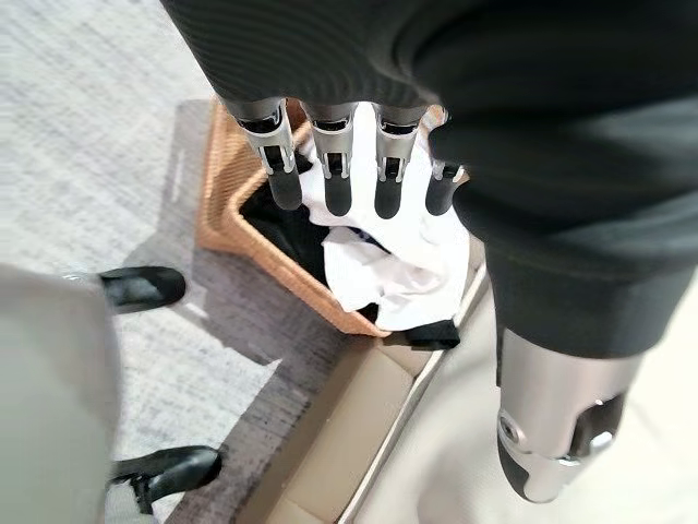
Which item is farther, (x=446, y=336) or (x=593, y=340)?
(x=446, y=336)

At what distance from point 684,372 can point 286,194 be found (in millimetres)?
491

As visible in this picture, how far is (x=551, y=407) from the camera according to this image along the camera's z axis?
3.04 inches

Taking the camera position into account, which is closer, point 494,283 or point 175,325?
point 494,283

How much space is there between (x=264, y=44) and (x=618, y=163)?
63 millimetres

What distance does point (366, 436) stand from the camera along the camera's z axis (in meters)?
0.444

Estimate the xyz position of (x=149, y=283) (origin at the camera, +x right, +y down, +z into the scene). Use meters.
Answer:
(-0.316, 0.003, 0.519)

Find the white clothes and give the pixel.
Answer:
(383, 255)

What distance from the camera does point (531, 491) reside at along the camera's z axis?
10.4 centimetres

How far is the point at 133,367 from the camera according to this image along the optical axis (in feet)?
1.744

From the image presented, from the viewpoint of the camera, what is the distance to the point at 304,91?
0.258 feet

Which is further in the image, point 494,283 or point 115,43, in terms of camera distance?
point 115,43

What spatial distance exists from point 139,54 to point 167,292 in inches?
15.49

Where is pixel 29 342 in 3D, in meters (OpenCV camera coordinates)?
(-0.097, 0.018, 0.100)

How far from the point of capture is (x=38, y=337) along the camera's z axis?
0.102m

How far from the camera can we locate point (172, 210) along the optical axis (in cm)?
56.5

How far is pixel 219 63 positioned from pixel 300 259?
0.362 metres

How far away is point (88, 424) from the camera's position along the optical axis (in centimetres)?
11.3
